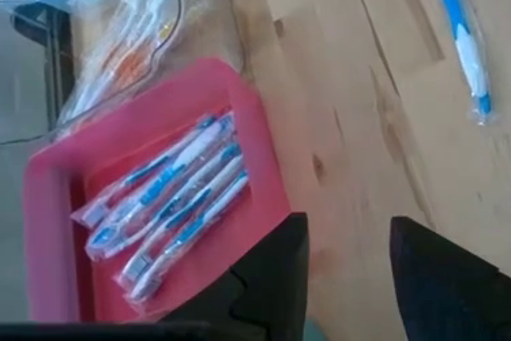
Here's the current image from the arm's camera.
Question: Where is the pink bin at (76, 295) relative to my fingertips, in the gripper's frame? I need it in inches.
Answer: left: 9.5, down: 8.8, forward: 10.4

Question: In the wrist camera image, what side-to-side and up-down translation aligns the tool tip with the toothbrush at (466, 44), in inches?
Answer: right: 4.3, up: 0.8

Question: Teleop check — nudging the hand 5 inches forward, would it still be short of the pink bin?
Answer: yes

